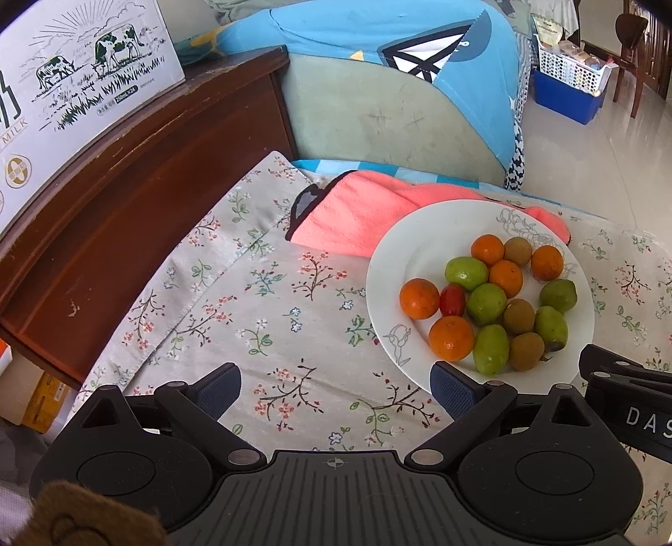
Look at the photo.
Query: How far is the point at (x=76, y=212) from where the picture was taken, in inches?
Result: 7.5 in
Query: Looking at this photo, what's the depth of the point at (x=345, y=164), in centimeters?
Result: 41.2 cm
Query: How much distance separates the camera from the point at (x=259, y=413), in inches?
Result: 8.7 in
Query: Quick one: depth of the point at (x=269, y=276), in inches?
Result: 12.0 in
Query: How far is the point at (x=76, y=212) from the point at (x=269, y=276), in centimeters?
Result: 19.7 cm
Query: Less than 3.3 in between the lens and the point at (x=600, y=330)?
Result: no
